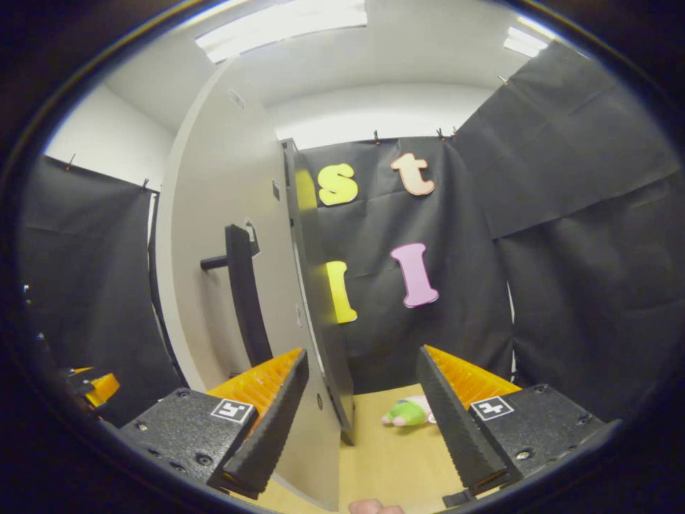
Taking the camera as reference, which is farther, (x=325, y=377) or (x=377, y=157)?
(x=377, y=157)

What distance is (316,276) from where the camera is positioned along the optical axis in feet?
1.588

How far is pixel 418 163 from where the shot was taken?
0.914 metres

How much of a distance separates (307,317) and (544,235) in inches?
31.25

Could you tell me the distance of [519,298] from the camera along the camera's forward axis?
69.5cm

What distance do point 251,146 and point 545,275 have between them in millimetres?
925

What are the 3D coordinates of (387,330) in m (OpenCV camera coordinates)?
(0.166, 0.312, 0.795)

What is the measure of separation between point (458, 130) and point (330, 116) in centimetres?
69.6

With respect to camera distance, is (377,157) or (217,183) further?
(377,157)

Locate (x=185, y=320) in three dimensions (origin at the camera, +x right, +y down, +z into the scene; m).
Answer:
(-0.087, 0.038, 0.099)

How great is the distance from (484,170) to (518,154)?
8.03 inches

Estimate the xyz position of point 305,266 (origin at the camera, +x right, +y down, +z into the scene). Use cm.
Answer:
(-6.8, 2.0, 41.7)

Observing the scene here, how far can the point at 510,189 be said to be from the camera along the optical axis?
652mm

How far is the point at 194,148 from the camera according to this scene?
0.122 metres

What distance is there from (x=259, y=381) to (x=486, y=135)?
1.069 metres

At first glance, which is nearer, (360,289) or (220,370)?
(220,370)

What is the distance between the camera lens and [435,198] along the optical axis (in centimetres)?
86.5

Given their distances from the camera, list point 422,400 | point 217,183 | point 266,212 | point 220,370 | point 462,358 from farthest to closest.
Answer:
point 462,358 → point 422,400 → point 266,212 → point 217,183 → point 220,370

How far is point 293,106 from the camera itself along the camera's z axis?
110.4 centimetres

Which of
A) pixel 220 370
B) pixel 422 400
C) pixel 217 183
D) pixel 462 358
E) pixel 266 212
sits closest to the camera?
pixel 220 370

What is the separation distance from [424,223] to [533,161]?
0.520 meters

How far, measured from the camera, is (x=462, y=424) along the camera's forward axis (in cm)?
5.3

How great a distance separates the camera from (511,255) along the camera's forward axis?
0.721 meters
